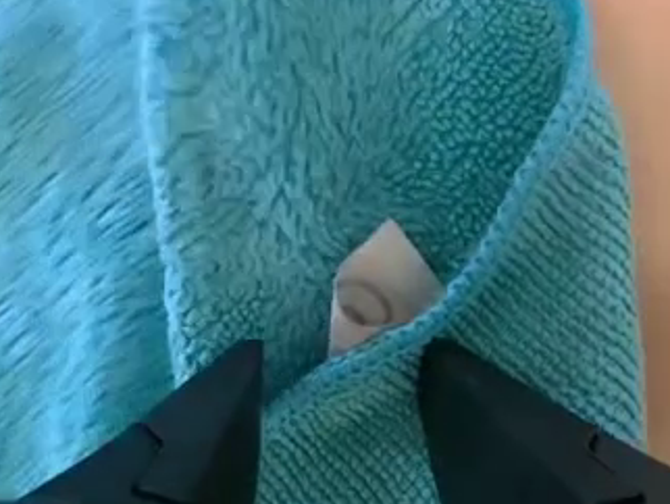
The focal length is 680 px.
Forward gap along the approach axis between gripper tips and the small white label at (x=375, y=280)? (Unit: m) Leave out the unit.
0.008
